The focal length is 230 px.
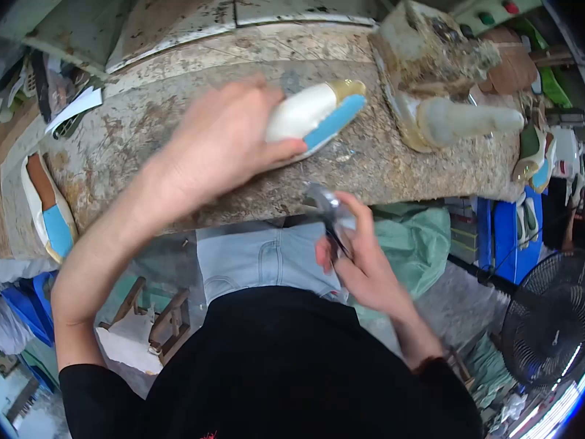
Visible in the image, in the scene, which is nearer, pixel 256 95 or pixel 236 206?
pixel 256 95

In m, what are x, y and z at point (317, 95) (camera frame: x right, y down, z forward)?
(0.028, -0.129, 0.210)

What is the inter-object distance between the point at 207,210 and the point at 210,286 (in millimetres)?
260

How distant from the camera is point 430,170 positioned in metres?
0.312

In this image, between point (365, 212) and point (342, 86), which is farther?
point (365, 212)

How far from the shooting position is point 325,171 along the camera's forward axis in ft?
0.969

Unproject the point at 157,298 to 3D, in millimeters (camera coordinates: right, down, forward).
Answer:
(-735, 432, 1022)

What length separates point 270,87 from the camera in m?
0.205

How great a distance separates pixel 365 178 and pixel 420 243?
1.995 feet

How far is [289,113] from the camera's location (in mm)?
214

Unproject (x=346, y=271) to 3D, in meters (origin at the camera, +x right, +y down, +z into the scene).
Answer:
(0.064, 0.060, 0.255)

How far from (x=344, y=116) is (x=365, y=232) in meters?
0.138

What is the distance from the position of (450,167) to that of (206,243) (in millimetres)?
539

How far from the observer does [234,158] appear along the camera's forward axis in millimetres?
156

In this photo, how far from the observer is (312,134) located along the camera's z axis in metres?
0.235

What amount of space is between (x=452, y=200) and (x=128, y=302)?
68.68 inches

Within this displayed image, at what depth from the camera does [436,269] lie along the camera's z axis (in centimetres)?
83.0

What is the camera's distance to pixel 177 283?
104.3 centimetres

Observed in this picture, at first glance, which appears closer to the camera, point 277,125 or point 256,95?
point 256,95

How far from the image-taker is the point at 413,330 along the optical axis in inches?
10.63

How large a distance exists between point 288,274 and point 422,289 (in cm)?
76.0

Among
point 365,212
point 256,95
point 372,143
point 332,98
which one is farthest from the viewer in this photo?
point 372,143

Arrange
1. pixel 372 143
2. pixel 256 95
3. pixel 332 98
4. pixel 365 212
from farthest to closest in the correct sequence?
pixel 372 143
pixel 365 212
pixel 332 98
pixel 256 95
